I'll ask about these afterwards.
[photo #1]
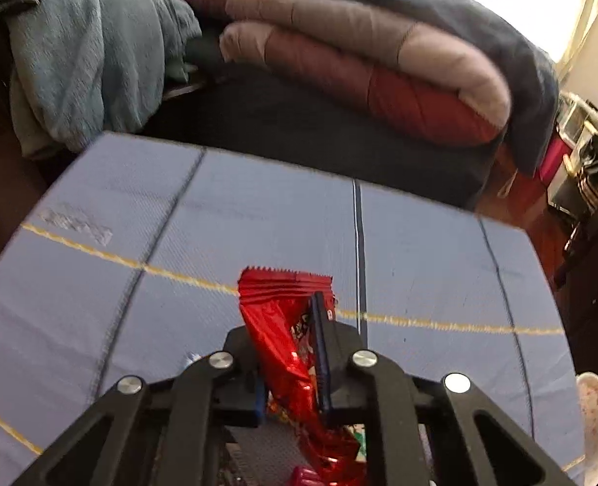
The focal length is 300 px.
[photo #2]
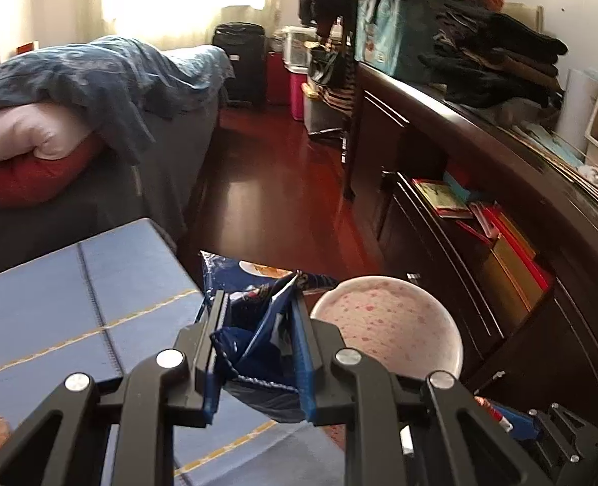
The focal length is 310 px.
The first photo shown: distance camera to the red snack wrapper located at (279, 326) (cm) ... 8.6
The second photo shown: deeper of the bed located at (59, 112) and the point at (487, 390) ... point at (487, 390)
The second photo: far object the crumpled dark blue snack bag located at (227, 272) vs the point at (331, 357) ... crumpled dark blue snack bag located at (227, 272)
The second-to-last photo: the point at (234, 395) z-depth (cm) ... 6.8
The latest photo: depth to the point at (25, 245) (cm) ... 37.9
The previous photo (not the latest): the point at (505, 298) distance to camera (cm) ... 24.9
